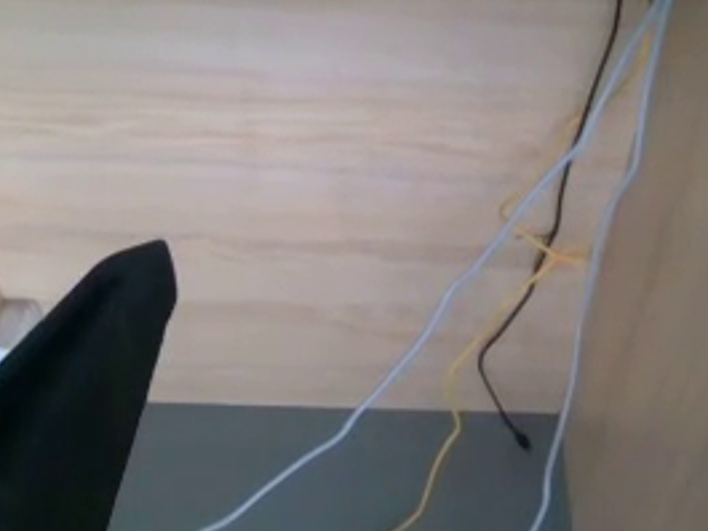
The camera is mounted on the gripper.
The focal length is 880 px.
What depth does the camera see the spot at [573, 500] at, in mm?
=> 1105 mm.
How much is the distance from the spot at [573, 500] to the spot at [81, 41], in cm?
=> 76.8 cm.
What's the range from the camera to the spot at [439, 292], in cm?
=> 107.4 cm.
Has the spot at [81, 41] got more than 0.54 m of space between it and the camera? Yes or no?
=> Yes.
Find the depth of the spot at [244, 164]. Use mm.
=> 968 mm.
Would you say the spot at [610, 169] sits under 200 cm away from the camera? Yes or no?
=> Yes.
